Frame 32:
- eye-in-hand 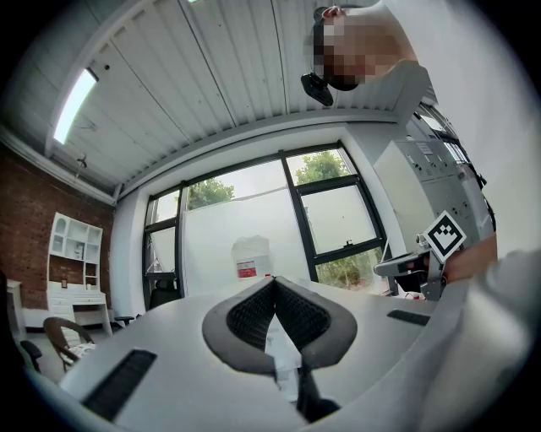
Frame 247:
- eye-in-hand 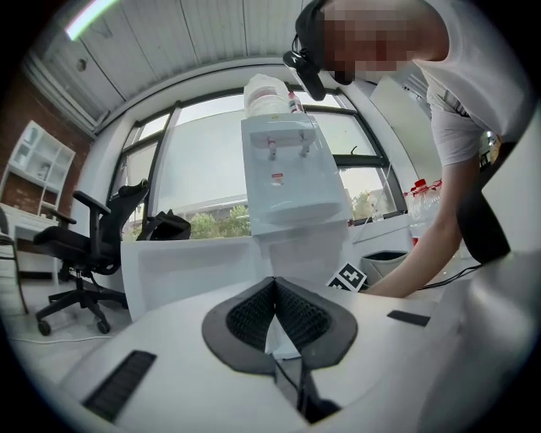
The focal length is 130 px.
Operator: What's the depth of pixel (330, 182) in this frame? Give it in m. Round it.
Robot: About 0.4 meters
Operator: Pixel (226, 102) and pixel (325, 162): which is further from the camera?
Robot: Pixel (226, 102)
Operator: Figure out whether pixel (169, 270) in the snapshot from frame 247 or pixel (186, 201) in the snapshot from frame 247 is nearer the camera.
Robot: Pixel (169, 270) in the snapshot from frame 247
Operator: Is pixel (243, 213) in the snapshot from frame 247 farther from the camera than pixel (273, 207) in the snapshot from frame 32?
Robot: No
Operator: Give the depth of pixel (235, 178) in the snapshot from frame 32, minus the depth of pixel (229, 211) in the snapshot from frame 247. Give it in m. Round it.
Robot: 0.8 meters
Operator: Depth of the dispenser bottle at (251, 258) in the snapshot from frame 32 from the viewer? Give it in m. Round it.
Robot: About 0.8 meters
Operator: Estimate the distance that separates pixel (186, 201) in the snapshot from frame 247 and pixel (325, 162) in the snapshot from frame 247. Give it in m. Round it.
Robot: About 1.2 meters
